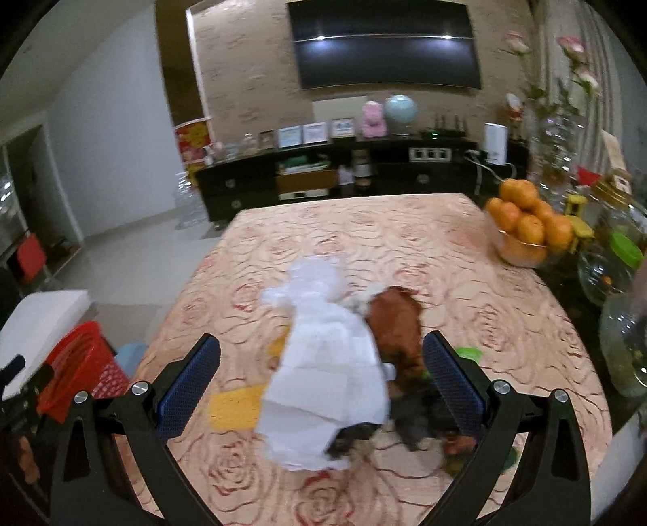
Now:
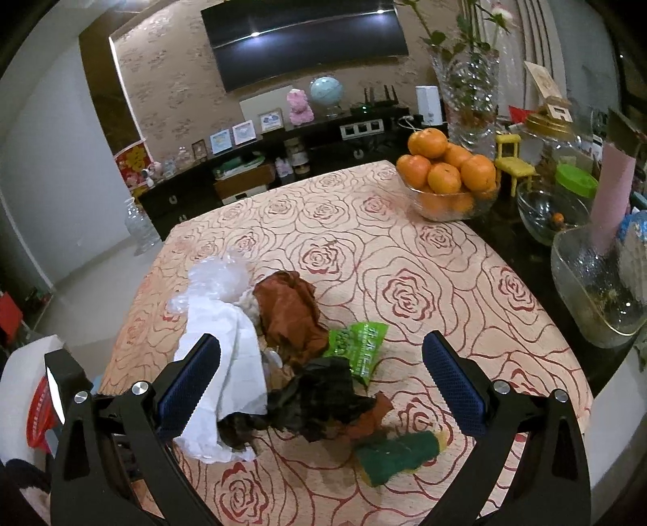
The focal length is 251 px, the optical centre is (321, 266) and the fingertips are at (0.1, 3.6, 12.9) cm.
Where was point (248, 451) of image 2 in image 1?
[342, 460]
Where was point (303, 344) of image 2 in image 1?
[414, 359]
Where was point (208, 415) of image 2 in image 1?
[324, 423]
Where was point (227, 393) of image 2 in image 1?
[353, 401]
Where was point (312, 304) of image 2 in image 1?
[419, 323]
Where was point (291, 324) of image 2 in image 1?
[411, 339]
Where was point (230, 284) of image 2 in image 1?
[333, 287]
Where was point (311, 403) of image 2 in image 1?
[435, 416]
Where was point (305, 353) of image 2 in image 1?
[416, 368]
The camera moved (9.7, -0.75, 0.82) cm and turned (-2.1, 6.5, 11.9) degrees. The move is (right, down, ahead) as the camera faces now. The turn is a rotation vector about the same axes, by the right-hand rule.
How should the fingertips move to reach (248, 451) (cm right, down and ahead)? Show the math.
In image 1: (342, 460)
Lens distortion: too large to triangulate
Depth by eye ≈ 16.8 cm
Right of the camera ≈ -6.4 cm
Down from the camera ≈ 16.2 cm
Offset = (right, down, depth) - fingertips = (-6.4, 16.2, 16.8) - (0.1, 3.6, 12.9) = (-6.5, 12.6, 3.9) cm
Between the fingers? no
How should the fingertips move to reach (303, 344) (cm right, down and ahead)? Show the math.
In image 1: (414, 359)
Lens distortion: too large to triangulate
Depth by eye ≈ 22.2 cm
Right of the camera ≈ -1.6 cm
Down from the camera ≈ 7.1 cm
Offset = (right, down, depth) - fingertips = (-1.6, 7.1, 22.2) - (0.1, 3.6, 12.9) = (-1.7, 3.5, 9.3) cm
Between the fingers? no
